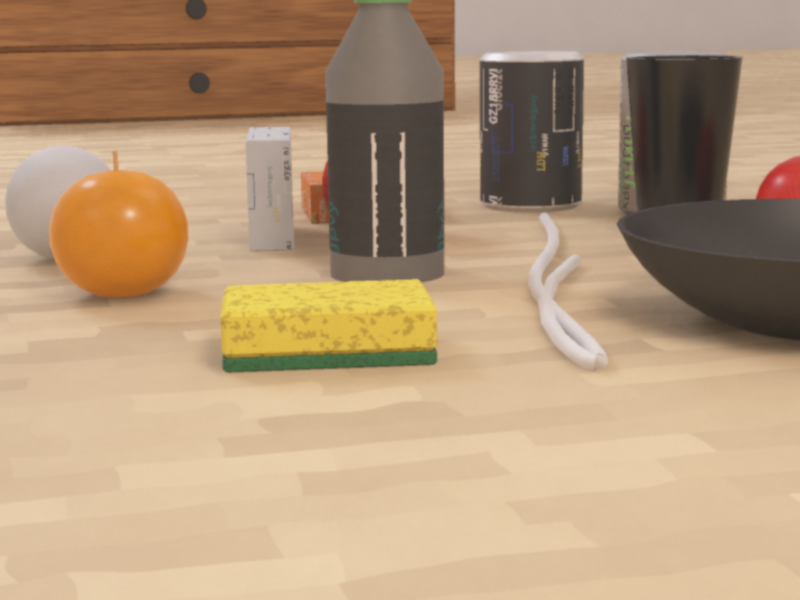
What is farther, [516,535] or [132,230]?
[132,230]

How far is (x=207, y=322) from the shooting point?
640mm

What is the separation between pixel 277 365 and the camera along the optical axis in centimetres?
55.0

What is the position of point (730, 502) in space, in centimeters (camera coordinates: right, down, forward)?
(9.7, 5.9, 40.0)

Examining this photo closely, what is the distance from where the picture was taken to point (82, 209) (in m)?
0.666

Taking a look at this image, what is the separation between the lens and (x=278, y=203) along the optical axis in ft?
2.691

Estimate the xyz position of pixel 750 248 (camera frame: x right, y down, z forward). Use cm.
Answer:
(17.7, -2.6, 69.3)

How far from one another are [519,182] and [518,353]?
399 millimetres

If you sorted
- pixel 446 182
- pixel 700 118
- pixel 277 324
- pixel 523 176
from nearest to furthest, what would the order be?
pixel 277 324 → pixel 700 118 → pixel 523 176 → pixel 446 182

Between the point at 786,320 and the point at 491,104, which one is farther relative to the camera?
the point at 491,104

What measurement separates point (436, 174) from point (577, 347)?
19.4 cm

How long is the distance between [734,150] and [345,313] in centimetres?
89.3

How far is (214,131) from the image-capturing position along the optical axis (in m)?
1.647

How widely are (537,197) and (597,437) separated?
0.512 meters

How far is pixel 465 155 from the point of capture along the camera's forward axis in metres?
1.343

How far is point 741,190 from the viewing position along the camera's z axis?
1.065 m

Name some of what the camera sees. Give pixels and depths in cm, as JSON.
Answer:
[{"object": "can", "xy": [531, 130], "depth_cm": 94.9}, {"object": "box", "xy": [269, 189], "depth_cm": 81.8}]

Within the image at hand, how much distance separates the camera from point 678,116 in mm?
779
